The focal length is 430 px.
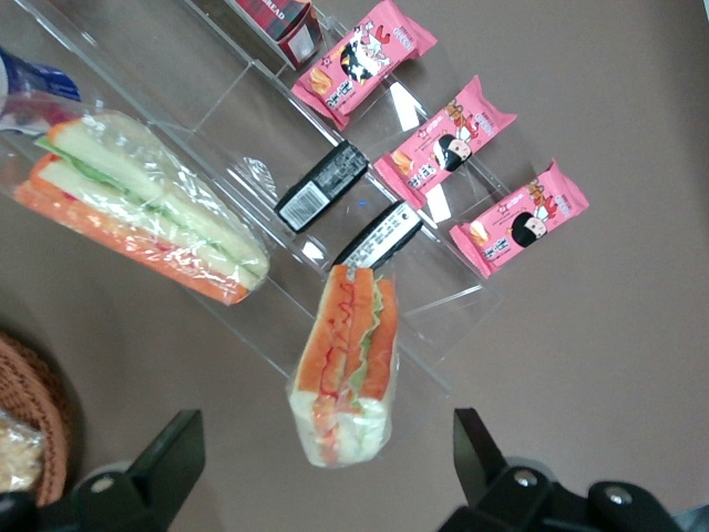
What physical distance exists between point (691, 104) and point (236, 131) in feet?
1.523

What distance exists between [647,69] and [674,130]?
0.068 metres

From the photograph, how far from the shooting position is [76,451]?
1.591 feet

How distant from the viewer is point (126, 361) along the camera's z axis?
0.469 meters

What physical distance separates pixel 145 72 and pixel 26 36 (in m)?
0.119

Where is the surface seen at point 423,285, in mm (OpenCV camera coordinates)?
(69, 20, 456)

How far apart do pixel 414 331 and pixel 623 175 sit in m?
0.272

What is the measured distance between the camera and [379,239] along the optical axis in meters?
0.306

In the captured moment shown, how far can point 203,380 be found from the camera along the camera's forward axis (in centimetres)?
47.2

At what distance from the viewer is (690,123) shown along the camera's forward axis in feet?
1.424

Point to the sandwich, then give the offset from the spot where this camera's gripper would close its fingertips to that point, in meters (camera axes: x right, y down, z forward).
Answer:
[345,366], offset (0.002, -0.002, 0.066)

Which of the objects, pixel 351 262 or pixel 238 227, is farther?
pixel 351 262

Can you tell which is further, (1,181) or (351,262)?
(351,262)

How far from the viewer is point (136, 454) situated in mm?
485

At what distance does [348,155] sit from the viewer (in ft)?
0.971

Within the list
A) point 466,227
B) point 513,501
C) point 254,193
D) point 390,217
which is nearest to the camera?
point 513,501

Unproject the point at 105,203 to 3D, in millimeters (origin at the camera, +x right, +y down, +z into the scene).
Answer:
(-125, -31, 209)

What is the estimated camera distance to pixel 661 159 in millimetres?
439
